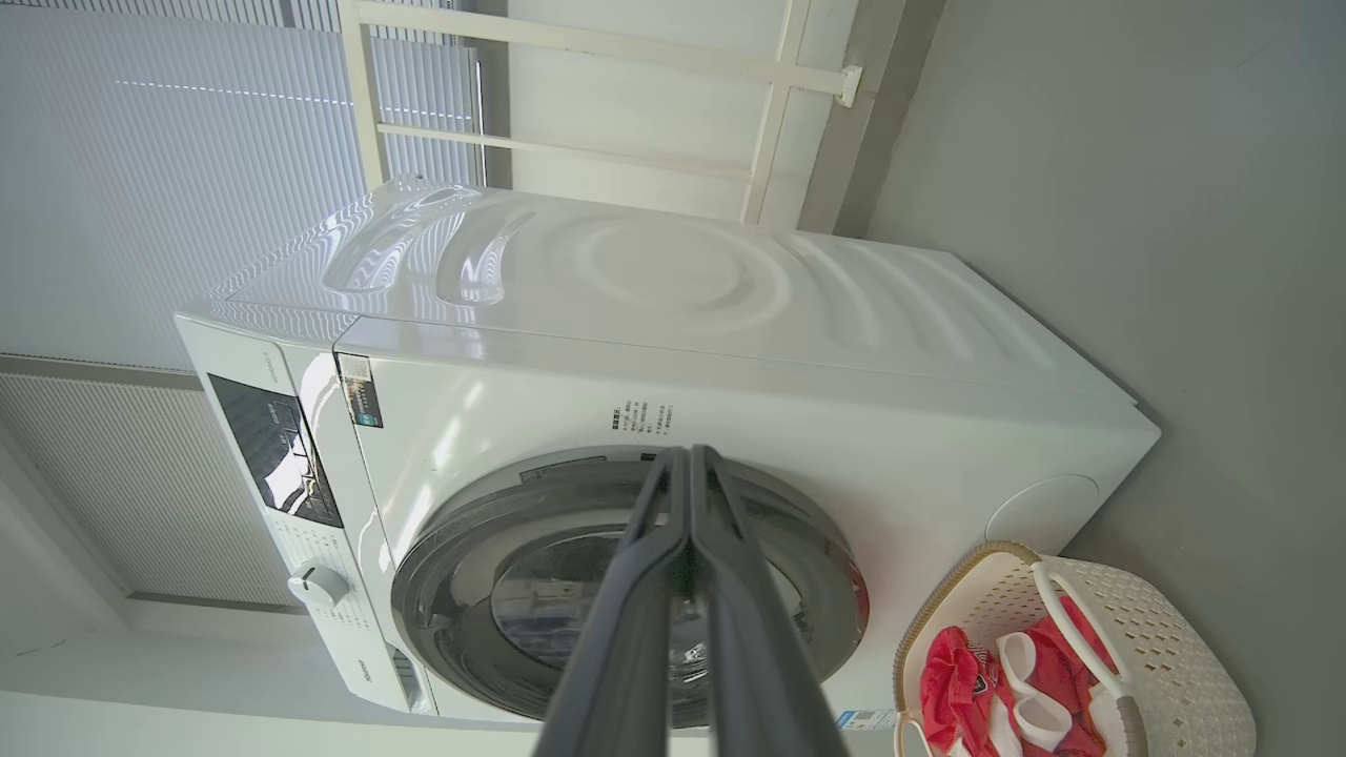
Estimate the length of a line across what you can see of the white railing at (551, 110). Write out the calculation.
Physical size ≈ 92.1 cm
Endpoints: (355, 110), (784, 110)
Apparent size = 784 - 355 = 429 px
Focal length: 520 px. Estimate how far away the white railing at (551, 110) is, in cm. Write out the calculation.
Depth = focal length · physical size / apparent size = 520 · 92.1 / 429 = 111.6 cm
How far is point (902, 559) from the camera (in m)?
0.542
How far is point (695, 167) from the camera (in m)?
1.253
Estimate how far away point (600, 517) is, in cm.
45.6
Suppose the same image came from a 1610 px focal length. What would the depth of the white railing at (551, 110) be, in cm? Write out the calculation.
Depth = focal length · physical size / apparent size = 1610 · 92.1 / 429 = 345.6 cm
